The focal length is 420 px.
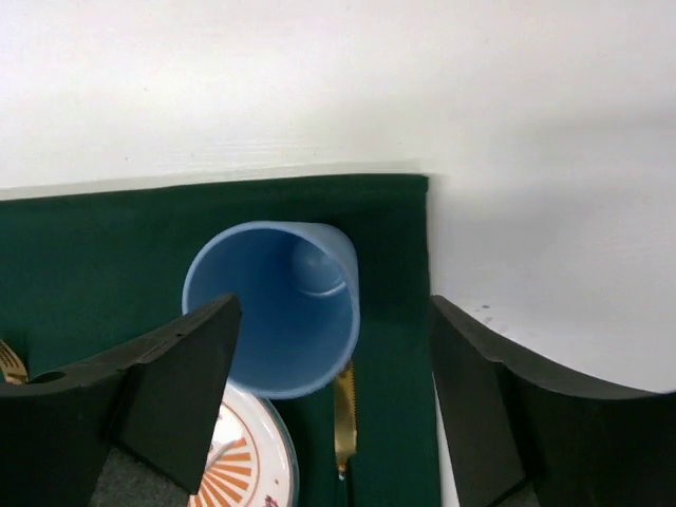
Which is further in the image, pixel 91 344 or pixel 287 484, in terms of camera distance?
pixel 91 344

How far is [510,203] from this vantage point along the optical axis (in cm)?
30.4

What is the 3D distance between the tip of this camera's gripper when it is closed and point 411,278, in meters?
0.173

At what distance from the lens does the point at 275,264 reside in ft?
1.019

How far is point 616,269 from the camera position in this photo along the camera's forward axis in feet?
0.981

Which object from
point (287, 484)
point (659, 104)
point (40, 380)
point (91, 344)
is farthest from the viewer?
point (91, 344)

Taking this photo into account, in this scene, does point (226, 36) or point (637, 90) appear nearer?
point (637, 90)

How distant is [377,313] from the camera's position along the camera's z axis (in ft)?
1.047

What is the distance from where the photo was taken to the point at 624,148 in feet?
0.955

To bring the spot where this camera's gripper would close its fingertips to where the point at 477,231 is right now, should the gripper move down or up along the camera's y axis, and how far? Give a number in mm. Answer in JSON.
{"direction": "up", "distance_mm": 33}

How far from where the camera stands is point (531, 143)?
0.299 m

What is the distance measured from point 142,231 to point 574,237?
335 millimetres

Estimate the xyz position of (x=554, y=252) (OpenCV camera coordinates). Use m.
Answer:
(0.152, 0.002, 0.303)

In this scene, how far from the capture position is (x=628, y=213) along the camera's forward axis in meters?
0.295

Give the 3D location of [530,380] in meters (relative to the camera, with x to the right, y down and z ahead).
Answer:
(0.033, 0.023, 0.073)

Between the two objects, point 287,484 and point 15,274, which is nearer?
point 287,484

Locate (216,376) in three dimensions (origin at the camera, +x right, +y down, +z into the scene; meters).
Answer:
(-0.040, 0.039, 0.127)

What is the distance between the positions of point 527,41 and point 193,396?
0.313 m

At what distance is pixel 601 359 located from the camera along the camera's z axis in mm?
306

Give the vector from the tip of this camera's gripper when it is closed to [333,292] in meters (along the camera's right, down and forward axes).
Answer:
(-0.005, 0.013, 0.171)

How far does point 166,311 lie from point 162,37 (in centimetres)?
21.9

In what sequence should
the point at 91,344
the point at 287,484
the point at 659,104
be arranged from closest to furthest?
the point at 659,104, the point at 287,484, the point at 91,344

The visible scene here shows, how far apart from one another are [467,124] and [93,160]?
302 mm

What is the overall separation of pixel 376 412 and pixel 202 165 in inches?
9.45

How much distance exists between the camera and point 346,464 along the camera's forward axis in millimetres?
333

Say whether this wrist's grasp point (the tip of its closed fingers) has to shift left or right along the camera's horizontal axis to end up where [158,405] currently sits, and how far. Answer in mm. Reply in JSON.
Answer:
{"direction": "left", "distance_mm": 35}

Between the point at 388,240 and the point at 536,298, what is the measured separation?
11.8 centimetres
